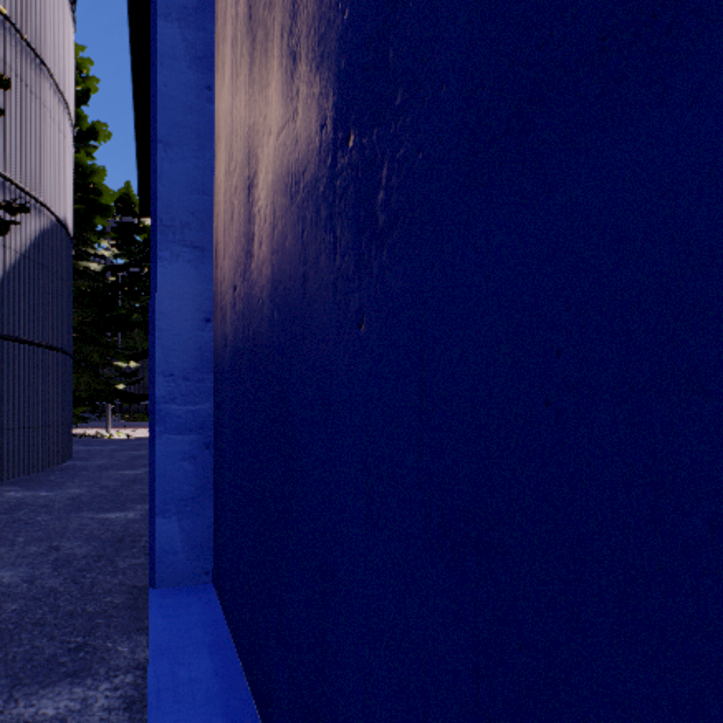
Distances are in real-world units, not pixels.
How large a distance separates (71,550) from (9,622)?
1.85 metres

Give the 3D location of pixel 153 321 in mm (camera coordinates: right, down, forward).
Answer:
(-1667, -304, 4098)

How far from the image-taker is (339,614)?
54.2 inches

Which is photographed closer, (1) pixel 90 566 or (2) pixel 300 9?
(2) pixel 300 9

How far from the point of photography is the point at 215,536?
3920 millimetres

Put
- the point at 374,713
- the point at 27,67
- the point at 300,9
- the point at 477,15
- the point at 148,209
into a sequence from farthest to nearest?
the point at 148,209, the point at 27,67, the point at 300,9, the point at 374,713, the point at 477,15

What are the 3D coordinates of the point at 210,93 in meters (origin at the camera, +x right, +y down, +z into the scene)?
(-1.25, -2.16, 4.40)

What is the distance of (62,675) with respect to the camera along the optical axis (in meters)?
2.64

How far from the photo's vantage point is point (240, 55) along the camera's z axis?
317 cm

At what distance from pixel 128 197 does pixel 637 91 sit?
41000 millimetres

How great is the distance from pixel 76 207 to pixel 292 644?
67.3ft

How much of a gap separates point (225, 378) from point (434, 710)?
9.41ft

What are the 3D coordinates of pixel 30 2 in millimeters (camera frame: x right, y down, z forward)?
(-7008, -7510, 11183)

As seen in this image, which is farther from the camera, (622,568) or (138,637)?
(138,637)

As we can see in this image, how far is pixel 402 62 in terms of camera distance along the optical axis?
116 centimetres

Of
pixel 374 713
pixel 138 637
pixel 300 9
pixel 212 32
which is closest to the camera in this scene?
pixel 374 713

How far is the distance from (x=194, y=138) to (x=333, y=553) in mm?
3916

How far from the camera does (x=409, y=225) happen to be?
1.10 metres

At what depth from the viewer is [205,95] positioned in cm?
439

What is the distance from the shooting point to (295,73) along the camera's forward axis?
1981 mm

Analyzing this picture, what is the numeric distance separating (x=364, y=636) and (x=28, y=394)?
38.1ft

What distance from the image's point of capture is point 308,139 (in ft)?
5.89

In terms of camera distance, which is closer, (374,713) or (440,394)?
(440,394)
